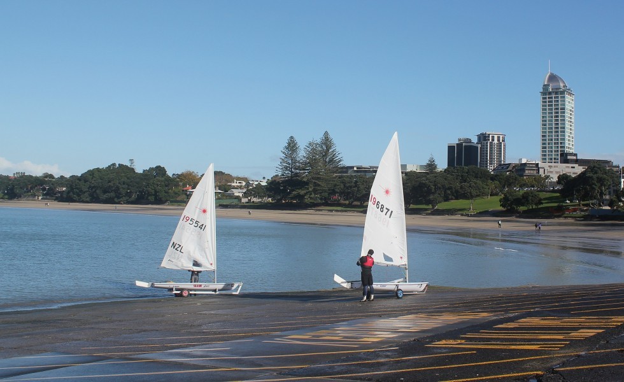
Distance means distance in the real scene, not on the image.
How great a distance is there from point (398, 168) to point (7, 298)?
17.4 meters

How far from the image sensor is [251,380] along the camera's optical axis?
28.6 feet

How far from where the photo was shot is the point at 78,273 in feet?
111

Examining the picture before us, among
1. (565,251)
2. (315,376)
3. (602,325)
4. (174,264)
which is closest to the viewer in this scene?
(315,376)

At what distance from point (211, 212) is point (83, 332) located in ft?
38.9

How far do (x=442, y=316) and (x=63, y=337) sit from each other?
30.7 ft

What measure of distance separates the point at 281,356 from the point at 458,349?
313 cm

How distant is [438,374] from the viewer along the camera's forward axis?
8.73m

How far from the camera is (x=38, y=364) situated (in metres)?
10.5

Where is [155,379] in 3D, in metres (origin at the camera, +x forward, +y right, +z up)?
(9.02, -2.42, -2.90)

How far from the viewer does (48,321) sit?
56.5 ft

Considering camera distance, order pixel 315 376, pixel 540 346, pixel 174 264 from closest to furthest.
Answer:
pixel 315 376
pixel 540 346
pixel 174 264

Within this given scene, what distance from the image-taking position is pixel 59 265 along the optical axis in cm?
3747

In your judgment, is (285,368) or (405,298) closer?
(285,368)

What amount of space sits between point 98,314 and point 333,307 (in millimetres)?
7499

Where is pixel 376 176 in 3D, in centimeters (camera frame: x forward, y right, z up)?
(2198, 243, 56)

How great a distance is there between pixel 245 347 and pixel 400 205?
1151cm

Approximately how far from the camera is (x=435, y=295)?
71.3 ft

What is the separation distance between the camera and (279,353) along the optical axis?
10.7 m

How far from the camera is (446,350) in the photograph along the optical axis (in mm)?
10352

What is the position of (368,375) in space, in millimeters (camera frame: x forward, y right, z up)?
(8828, 859, -2778)

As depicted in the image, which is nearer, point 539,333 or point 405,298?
point 539,333

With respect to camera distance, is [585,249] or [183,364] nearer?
[183,364]
